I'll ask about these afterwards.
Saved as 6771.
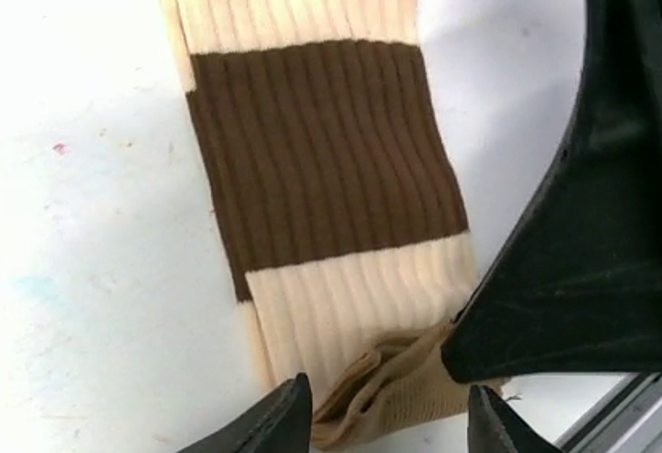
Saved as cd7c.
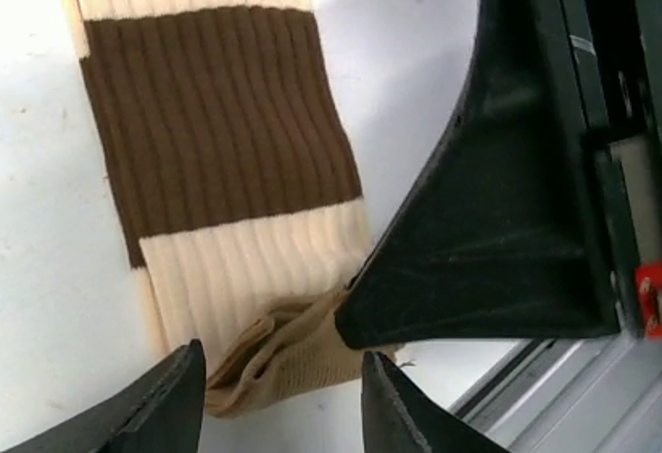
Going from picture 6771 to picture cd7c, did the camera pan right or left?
right
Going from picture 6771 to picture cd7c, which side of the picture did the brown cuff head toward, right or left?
left
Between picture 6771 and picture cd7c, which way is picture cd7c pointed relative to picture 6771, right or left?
right
